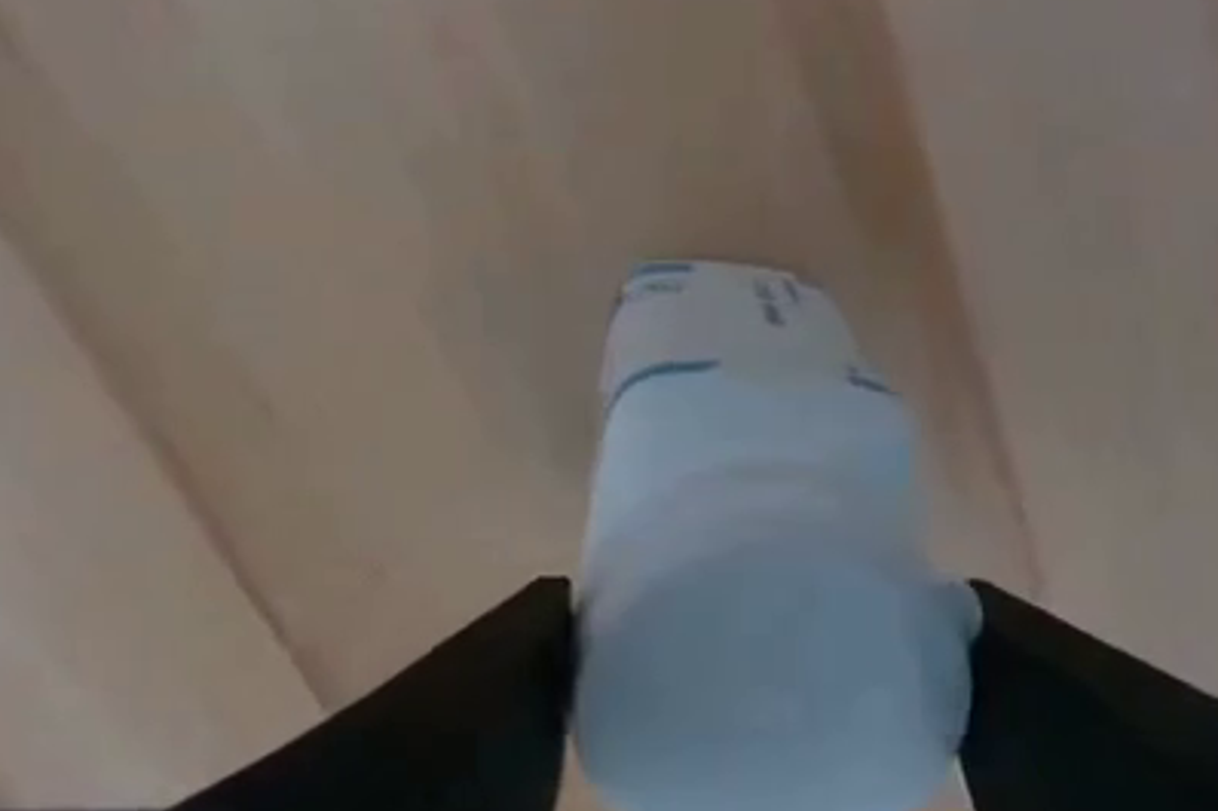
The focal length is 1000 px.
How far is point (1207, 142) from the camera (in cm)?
16.1
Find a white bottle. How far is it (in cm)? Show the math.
Location: (775, 625)
Endpoints: (586, 560), (929, 570)
Apparent size = √((929 − 586)² + (570 − 560)²) = 343 px
Real size ≈ 3.2 cm
Depth = focal length × real size / apparent size = 1000 × 3.2 / 343 = 9.3 cm
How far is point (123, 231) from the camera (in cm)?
15.6
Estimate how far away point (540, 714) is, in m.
0.087
